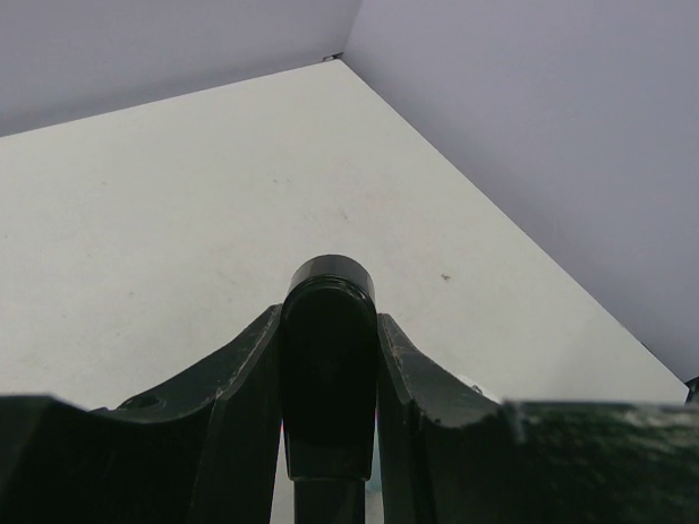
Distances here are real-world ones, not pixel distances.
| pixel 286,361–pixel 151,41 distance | 49.1 cm |
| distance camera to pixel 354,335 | 12.2 cm |
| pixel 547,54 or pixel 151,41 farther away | pixel 547,54 |
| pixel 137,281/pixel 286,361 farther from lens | pixel 137,281 |
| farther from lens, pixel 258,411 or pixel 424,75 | pixel 424,75 |
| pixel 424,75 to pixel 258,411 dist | 67.2 cm |
